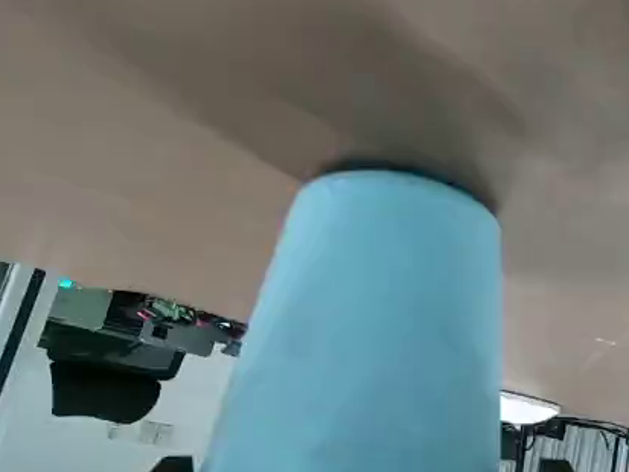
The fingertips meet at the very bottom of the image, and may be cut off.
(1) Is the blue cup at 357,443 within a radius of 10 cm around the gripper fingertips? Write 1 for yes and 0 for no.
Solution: 1
